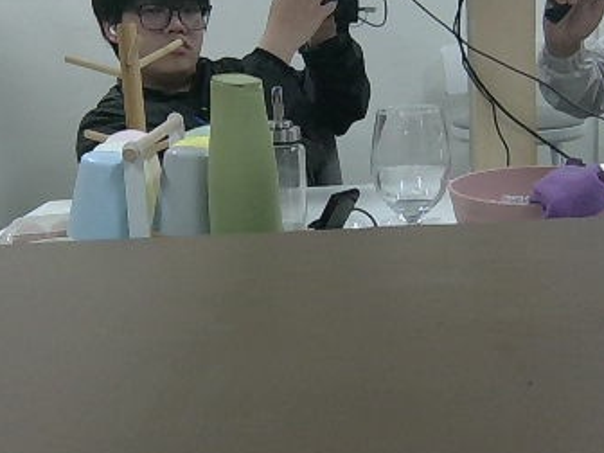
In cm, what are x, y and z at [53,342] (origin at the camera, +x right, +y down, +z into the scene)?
(-15.3, 7.1, 51.8)

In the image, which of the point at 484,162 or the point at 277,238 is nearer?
the point at 277,238

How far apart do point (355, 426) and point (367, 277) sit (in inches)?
8.49

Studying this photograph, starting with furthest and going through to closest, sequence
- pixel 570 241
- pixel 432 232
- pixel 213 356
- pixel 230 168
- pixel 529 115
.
pixel 529 115 → pixel 230 168 → pixel 432 232 → pixel 570 241 → pixel 213 356

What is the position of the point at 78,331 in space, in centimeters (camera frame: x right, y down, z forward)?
(-14.1, 6.6, 53.2)

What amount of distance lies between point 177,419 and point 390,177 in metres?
0.430

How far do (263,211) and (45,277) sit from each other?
0.223 metres

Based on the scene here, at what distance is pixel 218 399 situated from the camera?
0.426m

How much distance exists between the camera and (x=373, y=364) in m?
0.457

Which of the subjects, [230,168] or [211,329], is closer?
[211,329]

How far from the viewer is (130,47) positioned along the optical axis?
105.3 cm

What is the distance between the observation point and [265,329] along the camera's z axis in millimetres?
514

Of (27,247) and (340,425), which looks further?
(27,247)

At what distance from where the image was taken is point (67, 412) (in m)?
0.424

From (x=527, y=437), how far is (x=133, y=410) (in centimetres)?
19.0

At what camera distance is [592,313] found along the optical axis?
0.504m

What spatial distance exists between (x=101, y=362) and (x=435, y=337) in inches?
7.58

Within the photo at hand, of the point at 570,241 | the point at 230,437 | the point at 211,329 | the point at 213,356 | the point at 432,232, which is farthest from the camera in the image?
the point at 432,232

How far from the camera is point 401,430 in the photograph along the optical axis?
383 millimetres

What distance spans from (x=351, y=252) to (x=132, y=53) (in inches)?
20.70

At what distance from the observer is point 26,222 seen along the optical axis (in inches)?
40.30

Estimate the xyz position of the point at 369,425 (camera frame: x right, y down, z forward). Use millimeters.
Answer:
(31, 92, 391)

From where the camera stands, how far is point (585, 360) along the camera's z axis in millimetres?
441
